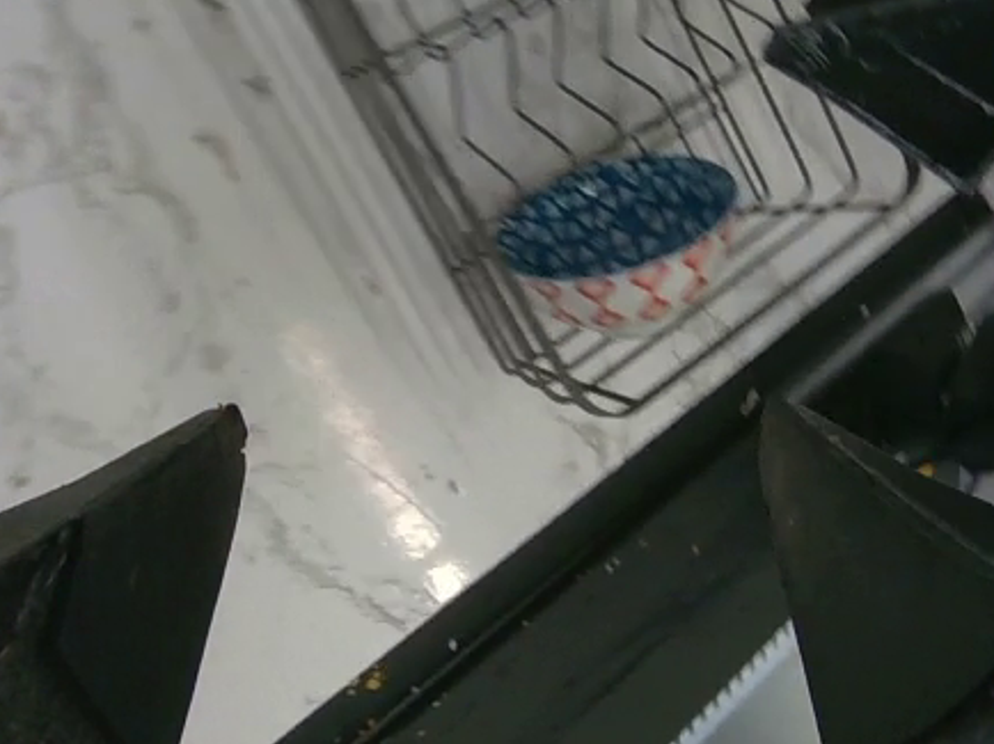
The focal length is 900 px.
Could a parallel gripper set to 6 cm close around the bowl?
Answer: No.
